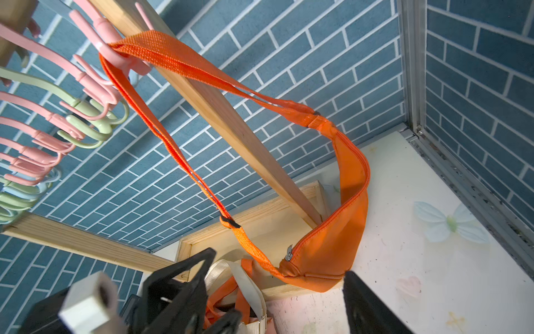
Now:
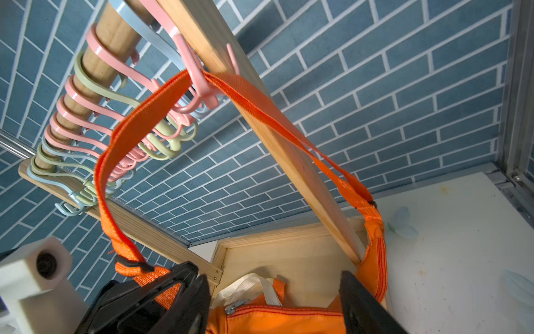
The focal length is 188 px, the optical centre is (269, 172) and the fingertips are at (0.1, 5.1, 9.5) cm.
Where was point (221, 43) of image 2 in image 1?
[130, 4]
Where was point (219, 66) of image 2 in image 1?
[134, 31]
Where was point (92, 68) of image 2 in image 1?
out of view
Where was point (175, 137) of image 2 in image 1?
[101, 118]
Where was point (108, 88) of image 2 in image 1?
[7, 68]
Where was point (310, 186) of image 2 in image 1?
[252, 151]
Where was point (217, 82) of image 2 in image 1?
[128, 48]
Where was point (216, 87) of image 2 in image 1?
[130, 55]
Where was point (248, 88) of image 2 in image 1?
[163, 41]
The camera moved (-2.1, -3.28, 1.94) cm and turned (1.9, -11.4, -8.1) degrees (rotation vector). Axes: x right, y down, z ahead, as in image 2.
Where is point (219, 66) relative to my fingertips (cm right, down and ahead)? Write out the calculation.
In image 1: (134, 31)
Lens distortion: small
With the camera's turn undone = (134, 31) rotated by (-1.9, 11.4, 8.1) degrees = (204, 41)
Shift in y = 41 - 66 = -25 px
Pixels from centre = 41 - 172 = -131 px
Depth = (focal length * move down - pixels from centre * move ahead) / shift = (188 * (-3.28) - (-131) * 1.94) / (-25) = (-616.64 - (-254.14)) / (-25) = -362.5 / (-25) = 14.5 cm
Right of the camera: about -3.9 cm
Down from the camera: about -7.7 cm
From the fingertips = (right, down, depth) - fingertips = (-3.9, -7.7, 14.5) - (0.1, 5.1, 9.5) = (-4.0, -12.8, 5.0) cm
Would the fingertips close on that exact spot? no
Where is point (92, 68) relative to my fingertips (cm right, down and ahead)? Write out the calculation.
In image 1: out of view, so can't triangulate
Depth by eye: about 18.9 cm
Right of the camera: about -17.9 cm
Down from the camera: about -9.8 cm
From the fingertips = (right, down, depth) - fingertips = (-17.9, -9.8, 18.9) - (0.1, 5.1, 9.5) = (-18.0, -14.9, 9.4) cm
Would the fingertips close on that exact spot? no
